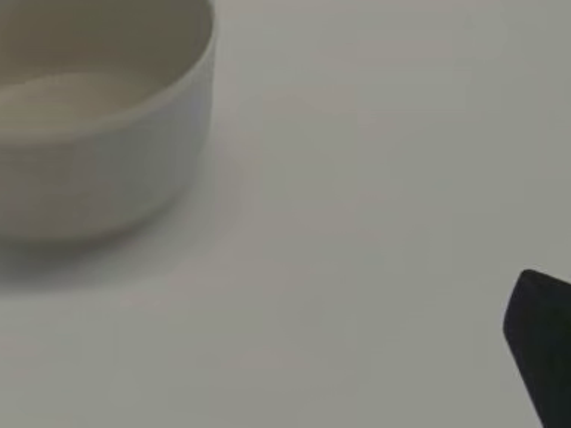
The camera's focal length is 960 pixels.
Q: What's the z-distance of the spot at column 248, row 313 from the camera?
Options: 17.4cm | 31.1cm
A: 31.1cm
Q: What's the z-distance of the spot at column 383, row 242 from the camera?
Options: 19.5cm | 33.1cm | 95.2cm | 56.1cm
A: 33.1cm
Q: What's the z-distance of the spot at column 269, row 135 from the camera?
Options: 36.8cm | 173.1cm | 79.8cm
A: 36.8cm
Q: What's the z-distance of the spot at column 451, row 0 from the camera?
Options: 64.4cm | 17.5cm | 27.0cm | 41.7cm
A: 41.7cm
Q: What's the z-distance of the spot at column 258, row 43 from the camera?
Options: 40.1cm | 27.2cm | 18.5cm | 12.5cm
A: 40.1cm
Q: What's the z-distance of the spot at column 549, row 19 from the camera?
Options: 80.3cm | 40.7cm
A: 40.7cm
